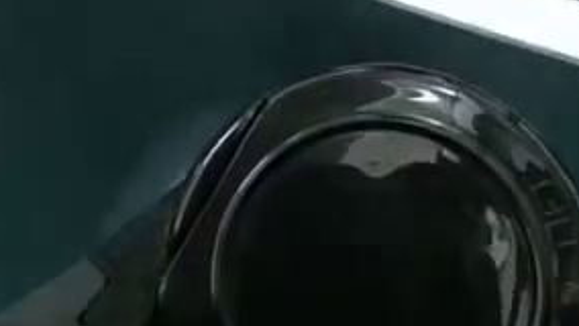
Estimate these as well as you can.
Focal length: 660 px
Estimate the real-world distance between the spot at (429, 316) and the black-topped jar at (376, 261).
8 millimeters.
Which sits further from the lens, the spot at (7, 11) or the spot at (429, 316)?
The spot at (7, 11).
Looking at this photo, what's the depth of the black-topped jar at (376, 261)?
70 millimeters.
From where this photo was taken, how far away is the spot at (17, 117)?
142 millimeters.
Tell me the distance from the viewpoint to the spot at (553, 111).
149 millimeters.
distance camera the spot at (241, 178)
72 millimeters.
